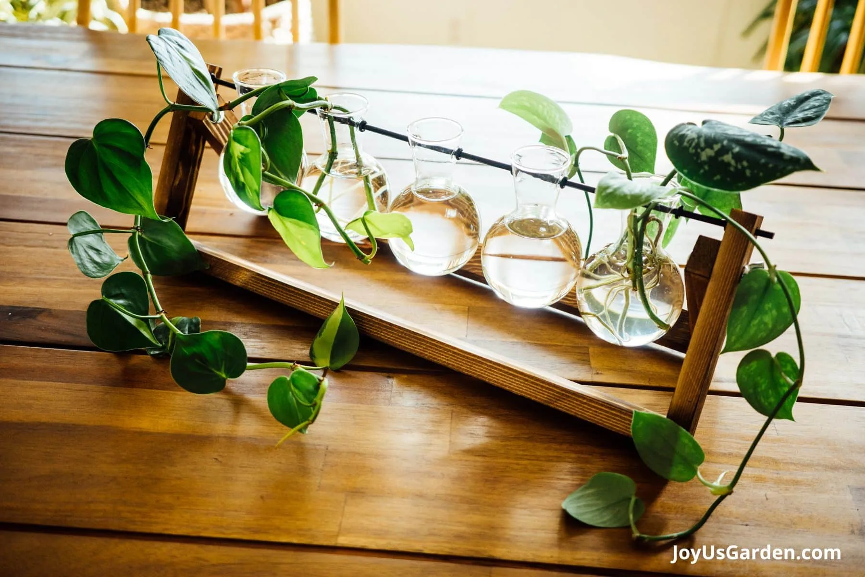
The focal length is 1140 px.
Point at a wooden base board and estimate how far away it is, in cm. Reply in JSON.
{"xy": [428, 343], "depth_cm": 74.4}
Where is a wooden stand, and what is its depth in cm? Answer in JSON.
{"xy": [466, 356], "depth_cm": 73.0}
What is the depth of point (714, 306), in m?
0.650
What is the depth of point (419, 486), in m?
0.666
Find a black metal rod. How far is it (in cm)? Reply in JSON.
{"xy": [510, 167], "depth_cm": 70.1}
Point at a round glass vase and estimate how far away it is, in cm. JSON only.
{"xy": [533, 234], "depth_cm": 68.7}
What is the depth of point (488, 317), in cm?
80.1
